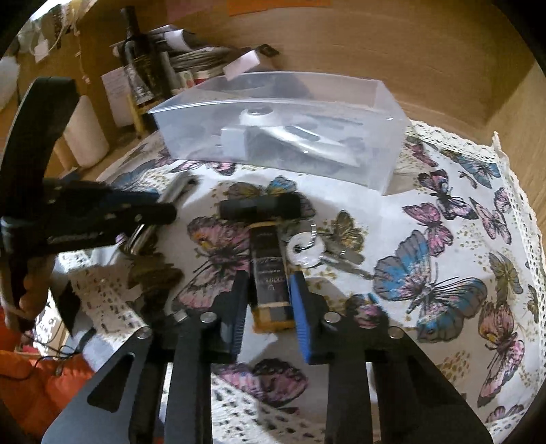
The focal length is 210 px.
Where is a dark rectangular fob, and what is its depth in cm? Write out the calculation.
Location: (269, 269)
Endpoints: (253, 279), (286, 277)
Size in pixels = sqrt((286 - 253)^2 + (279 - 277)^2) = 33 px
Actual size ≈ 1.9 cm
Distance from the camera = focal length * actual size / size in pixels = 210 * 1.9 / 33 = 12.1 cm
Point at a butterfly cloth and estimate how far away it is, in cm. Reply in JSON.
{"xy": [443, 266], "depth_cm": 11.7}
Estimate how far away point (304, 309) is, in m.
0.083
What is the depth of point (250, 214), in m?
0.151
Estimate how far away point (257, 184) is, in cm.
19.2
